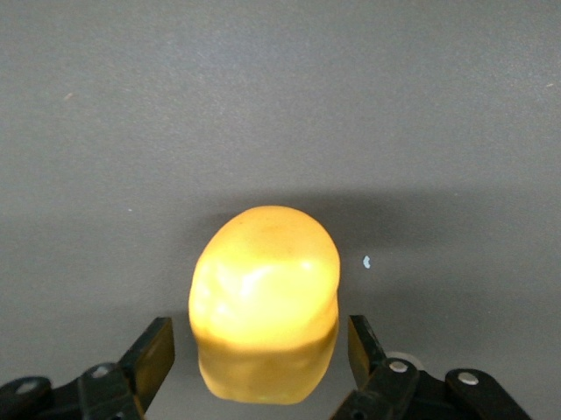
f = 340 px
What is the depth value of the potato seen at x=265, y=302?

Looks like 0.134 m.

How far is the spot at x=500, y=31 from me, looking through this camera?

About 0.163 m from the camera.

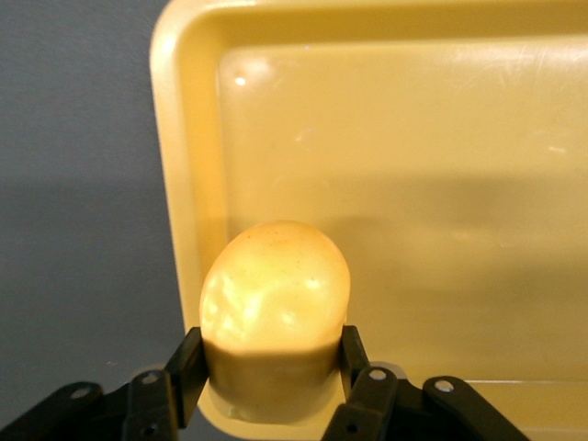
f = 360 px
What is the depth value of the yellow-tan potato seen at x=277, y=294?

Looks like 0.135 m.

How far is the tray seen at x=413, y=165 from me, looking through this camera?

About 0.207 m from the camera.

